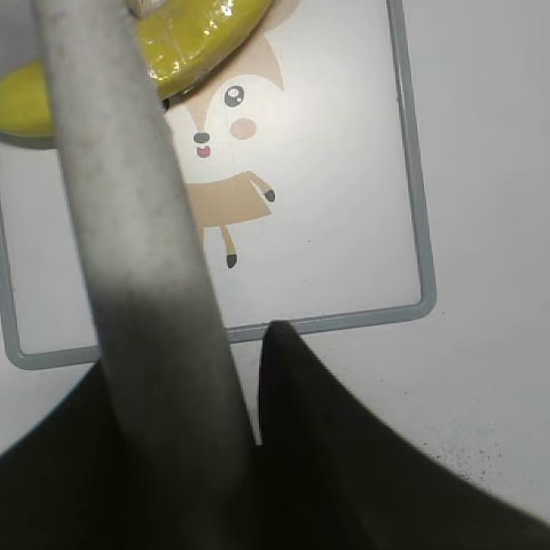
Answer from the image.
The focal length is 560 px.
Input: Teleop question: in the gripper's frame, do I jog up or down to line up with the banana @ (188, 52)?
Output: up
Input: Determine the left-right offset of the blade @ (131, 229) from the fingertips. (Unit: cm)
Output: 1.1 left
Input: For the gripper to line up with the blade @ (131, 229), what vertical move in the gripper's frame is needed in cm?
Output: 4.3 up
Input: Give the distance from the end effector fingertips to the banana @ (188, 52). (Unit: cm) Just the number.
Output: 18.0
